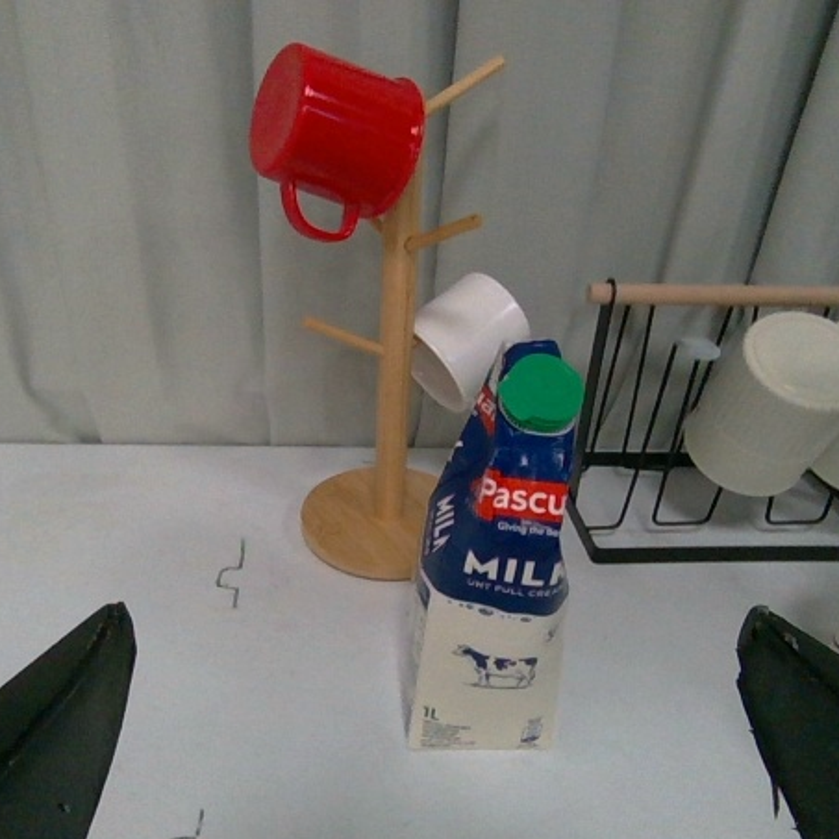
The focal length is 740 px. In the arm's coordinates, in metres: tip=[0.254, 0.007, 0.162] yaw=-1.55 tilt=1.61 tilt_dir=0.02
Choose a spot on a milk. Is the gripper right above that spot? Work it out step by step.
Milk: at (495, 558)
Going straight down, the gripper lands: below the picture
Error right in the picture ~ 0.052 m
Error up in the picture ~ 0.164 m
Picture right, in the arm's axes = (cos(yaw), sin(yaw)) = (cos(-1.55), sin(-1.55)) = (0.021, -1.000)
Picture up, in the arm's axes = (-sin(yaw), cos(yaw)) = (1.000, 0.021)
Move = error right * picture right + error up * picture up = 0.052 * (0.021, -1.000) + 0.164 * (1.000, 0.021) = (0.165, -0.049) m
Target = tip + move = (0.254, 0.007) + (0.165, -0.049) = (0.419, -0.042) m
Distance to move = sqrt(0.165**2 + (-0.049)**2) = 0.172 m
Lined up (within 0.02 m)? 0.172 >= 0.02, so no
